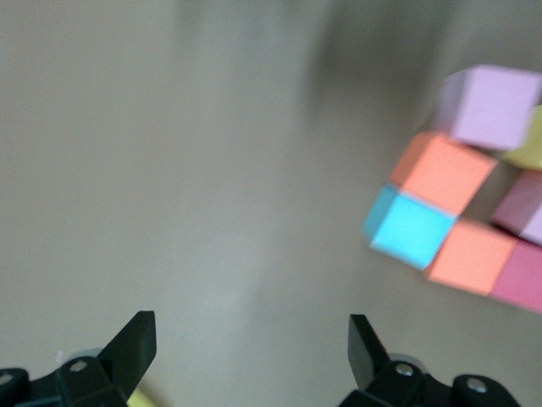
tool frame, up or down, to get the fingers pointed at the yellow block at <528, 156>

up

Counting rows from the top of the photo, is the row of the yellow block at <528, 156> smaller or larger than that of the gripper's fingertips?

smaller

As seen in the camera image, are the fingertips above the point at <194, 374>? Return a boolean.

true

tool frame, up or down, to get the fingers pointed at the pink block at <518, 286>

down

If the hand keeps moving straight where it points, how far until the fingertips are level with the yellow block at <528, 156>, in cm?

16.5

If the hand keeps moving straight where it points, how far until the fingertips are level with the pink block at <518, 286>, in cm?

15.6

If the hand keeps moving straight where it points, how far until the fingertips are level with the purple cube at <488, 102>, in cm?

13.0

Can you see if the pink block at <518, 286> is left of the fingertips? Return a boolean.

false

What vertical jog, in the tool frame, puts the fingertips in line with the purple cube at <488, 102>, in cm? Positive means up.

14.2

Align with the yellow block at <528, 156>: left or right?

right

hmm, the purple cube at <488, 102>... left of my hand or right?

right

